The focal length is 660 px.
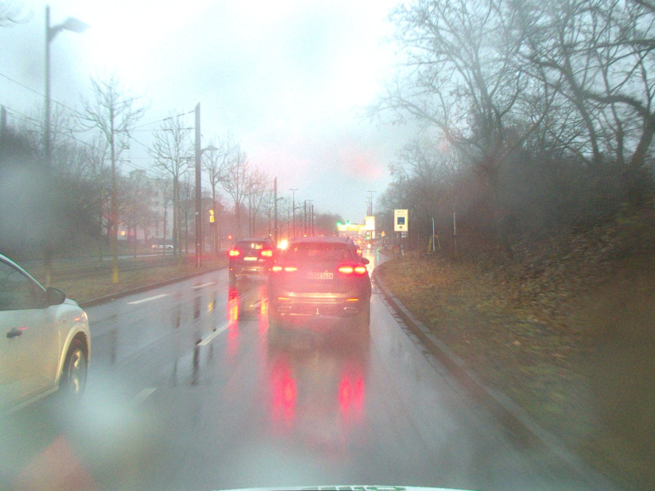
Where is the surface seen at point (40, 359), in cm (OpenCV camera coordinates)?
(-221, 83, 506)

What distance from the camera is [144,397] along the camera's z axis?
246 inches

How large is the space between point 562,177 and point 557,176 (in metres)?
0.18

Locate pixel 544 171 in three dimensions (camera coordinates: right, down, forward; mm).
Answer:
(7788, -2543, 23835)

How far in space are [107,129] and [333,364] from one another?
1358cm

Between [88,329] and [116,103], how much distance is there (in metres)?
16.8

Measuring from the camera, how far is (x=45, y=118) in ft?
132

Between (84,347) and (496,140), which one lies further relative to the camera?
(496,140)

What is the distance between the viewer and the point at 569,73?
1058 cm

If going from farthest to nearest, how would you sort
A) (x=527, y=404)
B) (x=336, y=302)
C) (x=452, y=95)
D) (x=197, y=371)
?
1. (x=452, y=95)
2. (x=336, y=302)
3. (x=197, y=371)
4. (x=527, y=404)

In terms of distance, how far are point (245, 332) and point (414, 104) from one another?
43.9 feet

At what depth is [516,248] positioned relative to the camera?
2432 cm

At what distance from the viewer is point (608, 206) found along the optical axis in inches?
751

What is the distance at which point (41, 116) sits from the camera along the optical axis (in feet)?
131

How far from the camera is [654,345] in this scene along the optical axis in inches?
295

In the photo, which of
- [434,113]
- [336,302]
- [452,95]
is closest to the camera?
[336,302]

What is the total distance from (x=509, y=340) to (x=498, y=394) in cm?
312

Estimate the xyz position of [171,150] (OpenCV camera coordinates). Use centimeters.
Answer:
(-722, -418, 3047)

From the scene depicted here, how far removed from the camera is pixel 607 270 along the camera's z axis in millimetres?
11825

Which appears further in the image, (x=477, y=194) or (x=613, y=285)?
(x=477, y=194)

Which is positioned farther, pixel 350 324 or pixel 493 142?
pixel 493 142

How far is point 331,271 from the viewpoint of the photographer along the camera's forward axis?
1101cm

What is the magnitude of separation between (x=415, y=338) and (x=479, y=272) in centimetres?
1088
